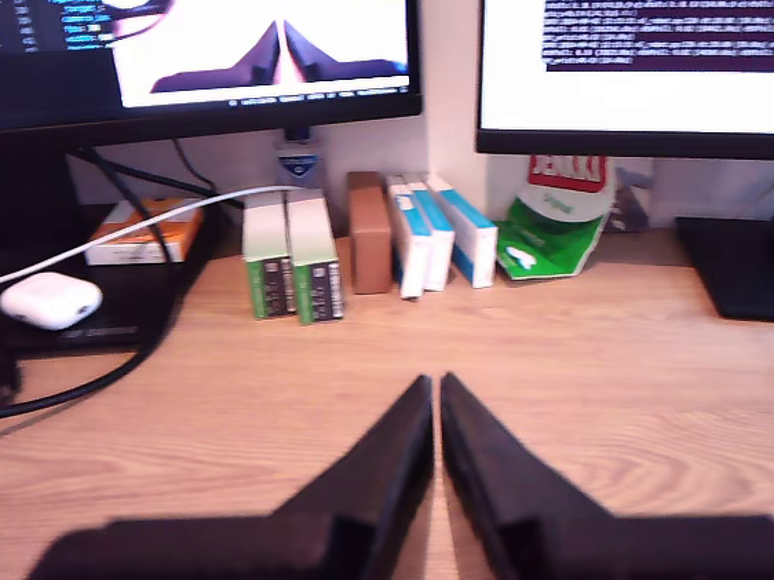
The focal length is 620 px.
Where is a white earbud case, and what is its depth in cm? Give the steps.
Location: (51, 301)
Endpoints: (6, 289), (91, 312)
Apparent span = sqrt((91 - 6)**2 + (312 - 289)**2) = 88 px
True span ~ 5.9 cm
Distance from the camera = focal length * true span / apparent span = 620 * 5.9 / 88 = 41.6 cm
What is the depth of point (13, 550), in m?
0.281
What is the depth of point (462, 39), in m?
0.546
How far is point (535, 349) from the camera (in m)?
0.423
